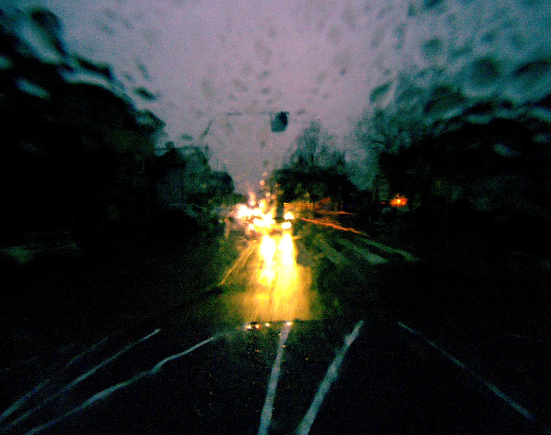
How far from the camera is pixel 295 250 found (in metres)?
8.52

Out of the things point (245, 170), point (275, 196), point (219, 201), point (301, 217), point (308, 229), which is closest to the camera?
point (245, 170)

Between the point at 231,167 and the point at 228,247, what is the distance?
3802mm

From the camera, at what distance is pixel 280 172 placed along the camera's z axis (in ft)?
219

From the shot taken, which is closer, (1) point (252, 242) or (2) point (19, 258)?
(2) point (19, 258)

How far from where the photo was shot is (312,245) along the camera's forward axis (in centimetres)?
919

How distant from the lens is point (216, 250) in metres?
8.87

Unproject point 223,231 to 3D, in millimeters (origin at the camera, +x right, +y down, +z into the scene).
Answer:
(-3738, 1010, 16150)

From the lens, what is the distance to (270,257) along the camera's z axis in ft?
24.7

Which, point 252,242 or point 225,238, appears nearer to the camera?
point 252,242

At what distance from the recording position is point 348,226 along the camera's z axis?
14199 millimetres

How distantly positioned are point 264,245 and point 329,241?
3025mm

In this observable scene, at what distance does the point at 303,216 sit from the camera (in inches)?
1106

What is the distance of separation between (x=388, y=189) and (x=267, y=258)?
46.0m

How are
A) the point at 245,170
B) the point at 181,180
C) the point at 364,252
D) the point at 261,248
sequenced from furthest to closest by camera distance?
1. the point at 181,180
2. the point at 245,170
3. the point at 261,248
4. the point at 364,252

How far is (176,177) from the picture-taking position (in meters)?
24.4

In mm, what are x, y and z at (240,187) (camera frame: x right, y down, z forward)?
(-1726, -1467, 10790)

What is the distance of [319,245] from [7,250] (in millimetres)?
8627

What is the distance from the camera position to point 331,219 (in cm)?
1808

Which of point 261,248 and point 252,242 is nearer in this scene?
point 261,248

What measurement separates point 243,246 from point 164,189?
18786 millimetres

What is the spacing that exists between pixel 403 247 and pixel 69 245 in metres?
10.1

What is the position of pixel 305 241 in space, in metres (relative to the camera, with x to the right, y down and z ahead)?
(1.45, 1.14, 10.41)
